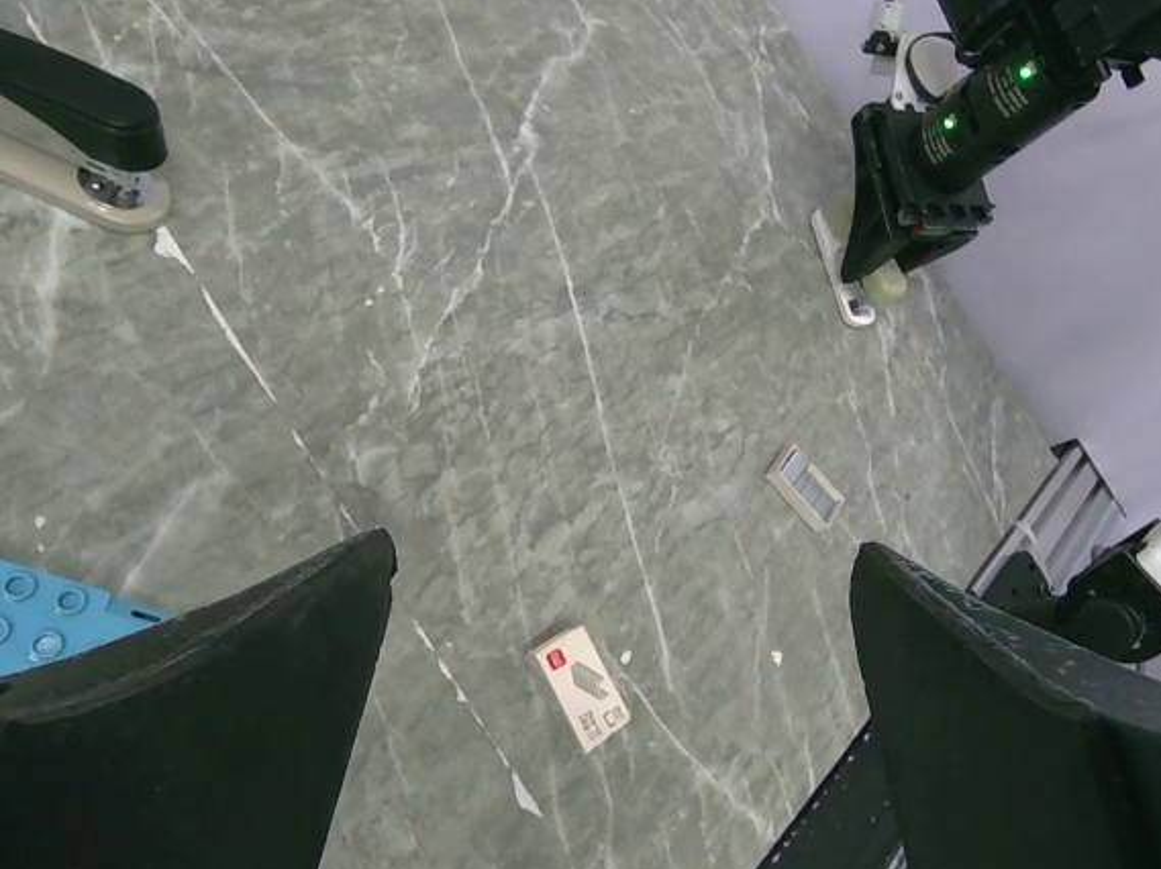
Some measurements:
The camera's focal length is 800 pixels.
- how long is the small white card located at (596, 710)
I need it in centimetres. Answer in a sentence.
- The length of the small white card located at (596, 710) is about 5.4 cm.
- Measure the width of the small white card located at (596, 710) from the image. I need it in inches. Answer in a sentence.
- The true width of the small white card located at (596, 710) is 1.2 in.
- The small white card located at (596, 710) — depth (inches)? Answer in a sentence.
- Seen from the camera, the small white card located at (596, 710) lies at a depth of 15.2 in.
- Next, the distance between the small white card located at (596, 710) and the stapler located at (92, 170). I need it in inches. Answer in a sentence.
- Taking depth into account, the small white card located at (596, 710) and the stapler located at (92, 170) are 13.0 in apart.
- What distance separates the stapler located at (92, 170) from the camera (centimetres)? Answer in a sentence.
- The stapler located at (92, 170) appears at a camera distance of 34.1 cm.
